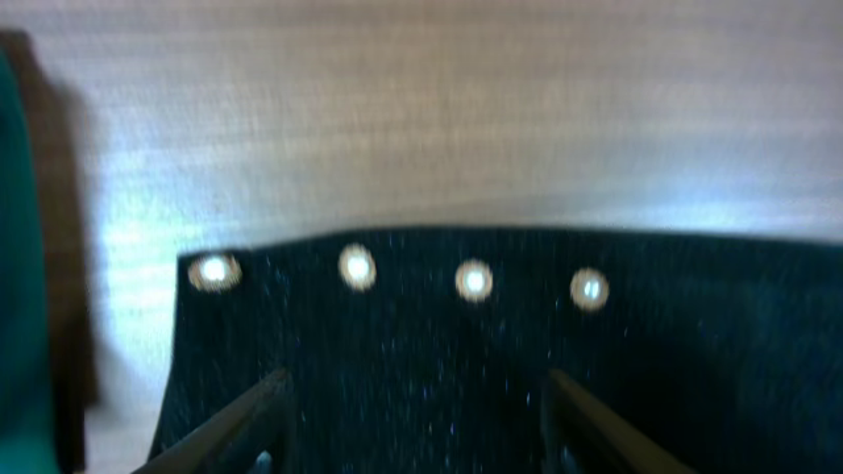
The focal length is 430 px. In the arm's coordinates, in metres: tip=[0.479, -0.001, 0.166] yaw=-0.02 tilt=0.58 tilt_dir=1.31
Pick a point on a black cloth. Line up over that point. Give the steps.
Black cloth: pixel (706, 350)
Spot straight below the gripper: (379, 324)
Error right in the image ≈ 0.222 m
Error up in the image ≈ -0.021 m
Image right, in the arm's axes = (cos(yaw), sin(yaw)) = (cos(-0.02), sin(-0.02)) = (1.000, -0.020)
Image up, in the arm's axes = (-sin(yaw), cos(yaw)) = (0.020, 1.000)
Move = error right × image right + error up × image up = 0.222 × (1.000, -0.020) + (-0.021) × (0.020, 1.000) = (0.222, -0.025) m
Goal = tip + move = (0.479, -0.001) + (0.222, -0.025) = (0.701, -0.026) m
Distance to move = √(0.222² + (-0.025)²) = 0.223 m
Lined up to begin with (within 0.02 m)? 0.223 ≥ 0.02, so no
